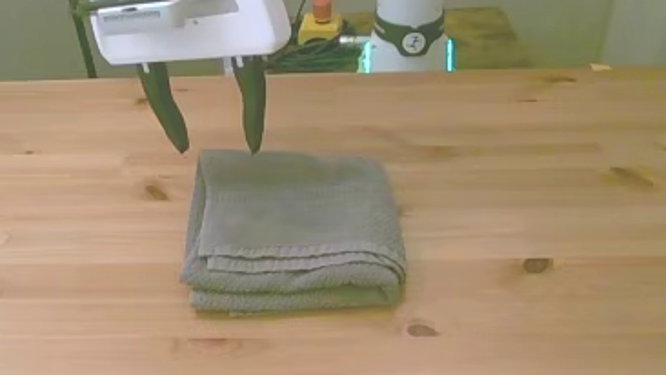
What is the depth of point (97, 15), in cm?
68.5
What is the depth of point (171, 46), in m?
0.666
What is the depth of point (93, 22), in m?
0.689
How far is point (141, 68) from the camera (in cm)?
70.3
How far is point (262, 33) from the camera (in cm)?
61.7
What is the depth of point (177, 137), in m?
0.725
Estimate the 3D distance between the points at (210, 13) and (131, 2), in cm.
8.7
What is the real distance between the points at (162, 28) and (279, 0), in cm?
11.5
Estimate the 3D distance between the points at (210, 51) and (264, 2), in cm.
7.6
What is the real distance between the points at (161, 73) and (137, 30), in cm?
5.0
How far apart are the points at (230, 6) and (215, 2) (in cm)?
1.5
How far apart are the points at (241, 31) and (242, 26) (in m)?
0.006
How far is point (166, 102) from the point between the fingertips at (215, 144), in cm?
6.3
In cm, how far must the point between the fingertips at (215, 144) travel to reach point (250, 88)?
8.4
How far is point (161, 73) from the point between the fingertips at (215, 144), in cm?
8.8
